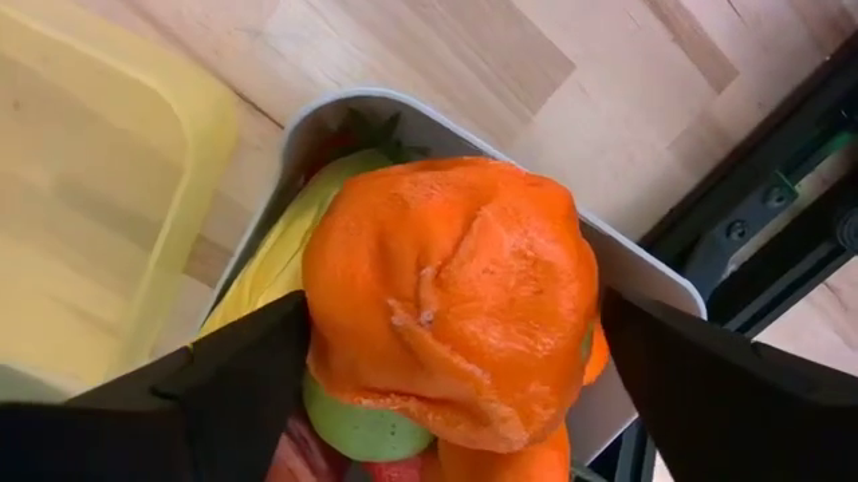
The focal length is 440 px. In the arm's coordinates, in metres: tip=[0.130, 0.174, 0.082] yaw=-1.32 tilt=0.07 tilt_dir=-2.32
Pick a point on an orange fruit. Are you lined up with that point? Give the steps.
Orange fruit: at (449, 301)
Spot straight below the gripper: (469, 313)
Gap right in the picture ≈ -0.006 m
Gap up in the picture ≈ 0.016 m
Picture right, in the arm's axes = (cos(yaw), sin(yaw)) = (cos(-1.32), sin(-1.32)) = (0.248, -0.969)
Picture up, in the arm's axes = (-sin(yaw), cos(yaw)) = (0.969, 0.248)
Move = gap right · picture right + gap up · picture up = -0.006 · (0.248, -0.969) + 0.016 · (0.969, 0.248) = (0.014, 0.010) m
Goal = tip + move = (0.130, 0.174) + (0.014, 0.010) = (0.144, 0.184) m
Distance to move = √(0.014² + 0.010²) = 0.017 m
Lined up (within 0.02 m)? 0.017 < 0.02, so yes
